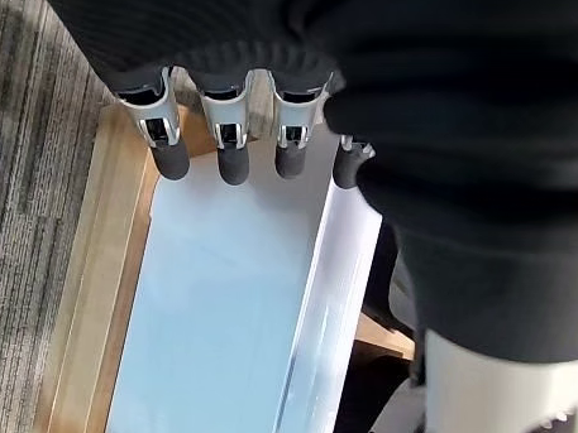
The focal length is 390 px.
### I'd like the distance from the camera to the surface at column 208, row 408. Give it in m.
It's about 0.270 metres away.

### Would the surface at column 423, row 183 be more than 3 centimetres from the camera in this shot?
Yep.

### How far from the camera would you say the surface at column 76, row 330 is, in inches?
The depth is 18.5 inches.

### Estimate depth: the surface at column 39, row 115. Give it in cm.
Roughly 54.3 centimetres from the viewpoint.

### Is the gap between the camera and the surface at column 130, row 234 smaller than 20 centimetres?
Nope.

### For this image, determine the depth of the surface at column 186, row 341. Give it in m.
Estimated at 0.320 metres.

